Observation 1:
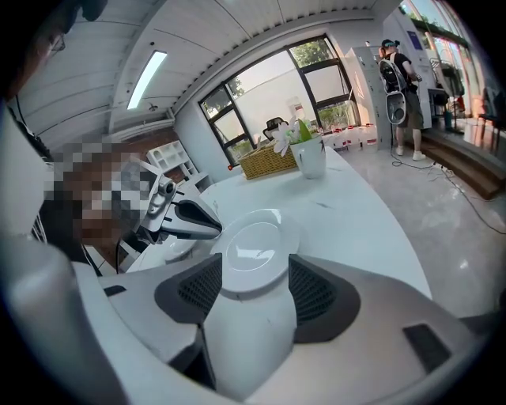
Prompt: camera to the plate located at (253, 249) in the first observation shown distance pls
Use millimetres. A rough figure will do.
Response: Around 179 mm

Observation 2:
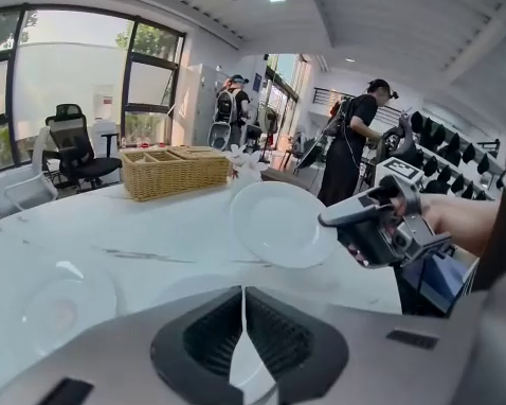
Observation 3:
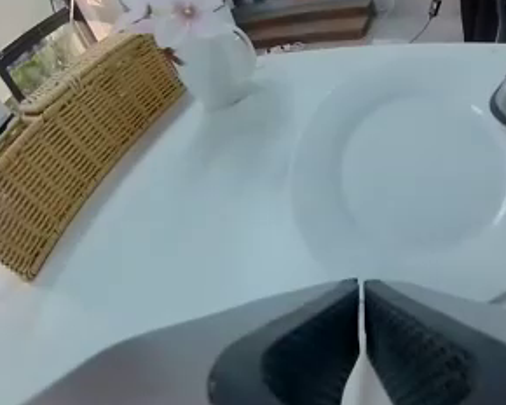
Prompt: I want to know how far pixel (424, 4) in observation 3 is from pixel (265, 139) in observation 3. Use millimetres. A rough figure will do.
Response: Around 2936 mm

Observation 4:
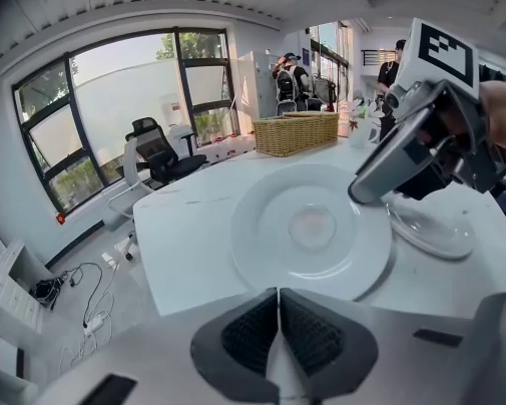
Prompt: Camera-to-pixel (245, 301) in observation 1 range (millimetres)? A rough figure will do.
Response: Around 114 mm

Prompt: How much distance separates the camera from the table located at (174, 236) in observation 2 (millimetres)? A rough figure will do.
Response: Around 260 mm

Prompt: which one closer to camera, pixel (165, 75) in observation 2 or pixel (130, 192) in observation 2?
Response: Pixel (130, 192) in observation 2

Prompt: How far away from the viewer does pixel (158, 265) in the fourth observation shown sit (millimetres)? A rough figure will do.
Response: Around 153 mm

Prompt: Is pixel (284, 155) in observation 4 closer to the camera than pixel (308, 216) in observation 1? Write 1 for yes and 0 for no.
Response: 0

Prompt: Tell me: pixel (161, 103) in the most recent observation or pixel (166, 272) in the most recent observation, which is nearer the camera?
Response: Pixel (166, 272) in the most recent observation

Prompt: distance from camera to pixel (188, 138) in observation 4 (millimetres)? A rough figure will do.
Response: Around 1810 mm

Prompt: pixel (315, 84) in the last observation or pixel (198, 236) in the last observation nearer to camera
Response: Pixel (198, 236) in the last observation

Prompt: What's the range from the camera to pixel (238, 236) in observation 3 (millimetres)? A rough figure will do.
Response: Around 178 mm

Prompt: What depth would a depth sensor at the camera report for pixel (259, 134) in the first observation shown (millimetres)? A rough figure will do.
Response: Around 2870 mm

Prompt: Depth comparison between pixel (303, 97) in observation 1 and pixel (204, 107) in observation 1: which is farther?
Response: Pixel (204, 107) in observation 1

